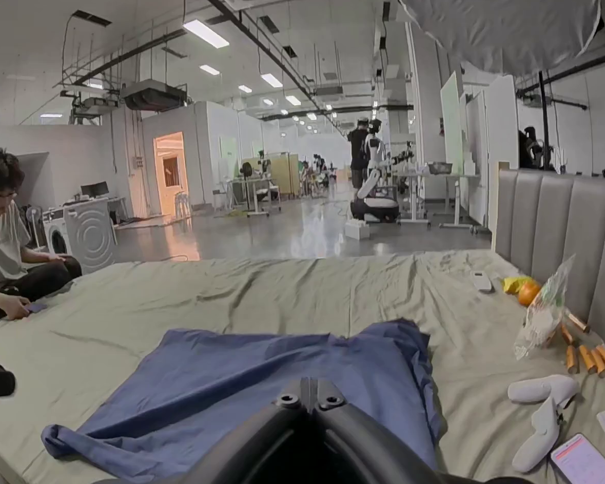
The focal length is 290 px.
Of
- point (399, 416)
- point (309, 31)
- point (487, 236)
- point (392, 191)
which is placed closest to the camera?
point (399, 416)

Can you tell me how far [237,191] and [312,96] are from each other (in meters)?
3.377

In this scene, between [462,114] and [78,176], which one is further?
[78,176]

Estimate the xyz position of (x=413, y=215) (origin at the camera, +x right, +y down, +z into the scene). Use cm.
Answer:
(162.4, -39.6, 407.2)

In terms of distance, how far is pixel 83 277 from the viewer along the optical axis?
3.946 ft

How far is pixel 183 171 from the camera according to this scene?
736.4cm

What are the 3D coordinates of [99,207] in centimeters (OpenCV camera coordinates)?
(-209.8, -37.9, 254.8)

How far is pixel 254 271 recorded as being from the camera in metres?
1.111

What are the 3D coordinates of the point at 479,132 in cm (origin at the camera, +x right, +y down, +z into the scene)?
(229.8, -147.2, 320.5)

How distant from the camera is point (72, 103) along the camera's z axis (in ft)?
17.852

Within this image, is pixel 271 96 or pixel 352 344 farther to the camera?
pixel 271 96

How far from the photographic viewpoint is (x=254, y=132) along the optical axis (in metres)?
7.850

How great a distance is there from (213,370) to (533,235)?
0.990 m

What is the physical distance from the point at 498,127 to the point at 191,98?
7.670m

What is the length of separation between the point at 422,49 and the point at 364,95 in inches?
95.77

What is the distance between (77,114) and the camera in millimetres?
5829

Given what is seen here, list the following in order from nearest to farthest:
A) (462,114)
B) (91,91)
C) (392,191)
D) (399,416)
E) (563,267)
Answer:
(399,416)
(563,267)
(462,114)
(392,191)
(91,91)

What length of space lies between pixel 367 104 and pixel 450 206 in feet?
13.083

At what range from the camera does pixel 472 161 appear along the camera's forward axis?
349.2 cm

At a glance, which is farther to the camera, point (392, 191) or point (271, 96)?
point (271, 96)

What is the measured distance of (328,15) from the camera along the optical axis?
19.699 feet

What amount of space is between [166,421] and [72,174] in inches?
321.27

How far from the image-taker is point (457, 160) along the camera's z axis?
3584mm
